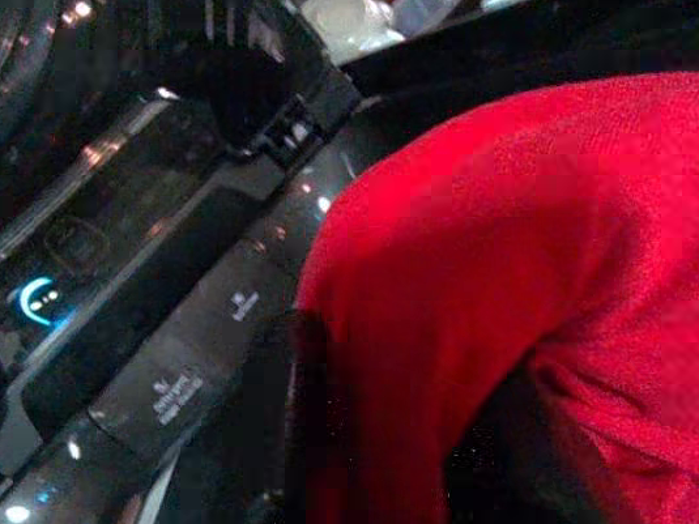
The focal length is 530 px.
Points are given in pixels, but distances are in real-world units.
Query: Compute the norm of the vector from the spot at [438, 422] to the spot at [190, 333]. Roughly is fine. Tell me briefly.
Result: Roughly 13 in in a straight line.
Query: Depth check: which is nearer the camera, the spot at [109, 252] or the red garment seen at [537, 292]? Tell me briefly.
Result: The red garment seen at [537, 292] is in front.
Query: What distance separates the spot at [612, 439] from the camera? Roughly is fine. Tell me briefly.
Result: I'd estimate 3 in.
Query: Say whether the control panel seen at [157, 344] sits closer to the lens than the spot at [695, 352] does. (yes/no)
Result: No.
Query: Given the spot at [438, 422] and the spot at [190, 333], return the one farther from the camera. Tell me briefly.
Result: It would be the spot at [190, 333].
Query: The spot at [651, 399] is how far from the camera? Roughly is fine. Tell me briefly.
Result: Maybe 3 in.
Query: Are the camera and the spot at [194, 454] separated by more than 4 in? (yes/no)
Result: No.
